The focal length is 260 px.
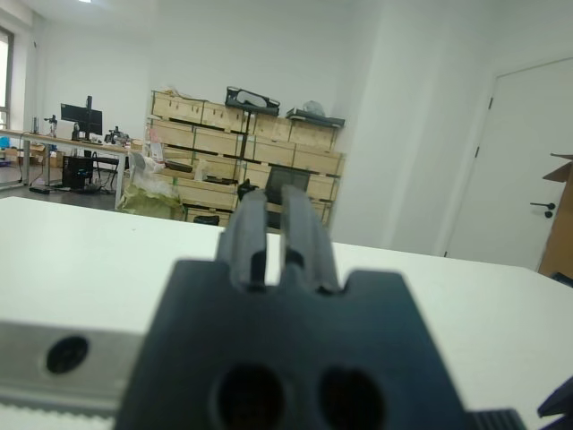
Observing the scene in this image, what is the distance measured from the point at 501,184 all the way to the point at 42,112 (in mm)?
5217

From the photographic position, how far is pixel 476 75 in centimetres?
236.8

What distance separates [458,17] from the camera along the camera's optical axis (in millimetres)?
2295

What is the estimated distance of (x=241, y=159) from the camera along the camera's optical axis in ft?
8.739

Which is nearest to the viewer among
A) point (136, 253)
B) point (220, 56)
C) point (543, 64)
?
point (136, 253)

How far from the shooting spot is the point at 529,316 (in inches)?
16.98

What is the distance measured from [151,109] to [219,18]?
1297 mm

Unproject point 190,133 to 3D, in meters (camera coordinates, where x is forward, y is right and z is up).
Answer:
(2.606, -0.819, 0.816)

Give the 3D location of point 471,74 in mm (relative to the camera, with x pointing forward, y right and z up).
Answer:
(2370, 1808, 1294)

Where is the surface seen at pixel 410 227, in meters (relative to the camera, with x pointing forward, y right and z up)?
(2.633, 1.371, -0.106)

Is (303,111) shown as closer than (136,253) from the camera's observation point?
No

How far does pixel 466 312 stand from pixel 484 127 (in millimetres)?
2558

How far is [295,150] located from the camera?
267.0cm

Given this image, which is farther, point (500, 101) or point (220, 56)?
point (220, 56)

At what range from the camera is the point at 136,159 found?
242.5 centimetres

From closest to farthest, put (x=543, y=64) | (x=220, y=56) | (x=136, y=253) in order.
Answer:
(x=136, y=253) → (x=543, y=64) → (x=220, y=56)

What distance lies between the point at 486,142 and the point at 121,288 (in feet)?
9.326

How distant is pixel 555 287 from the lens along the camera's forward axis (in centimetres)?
63.8

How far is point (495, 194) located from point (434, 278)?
208.6 cm

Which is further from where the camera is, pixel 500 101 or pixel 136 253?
pixel 500 101

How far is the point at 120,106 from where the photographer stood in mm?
3468

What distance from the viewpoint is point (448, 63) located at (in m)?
2.365

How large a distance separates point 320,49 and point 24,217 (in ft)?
10.629
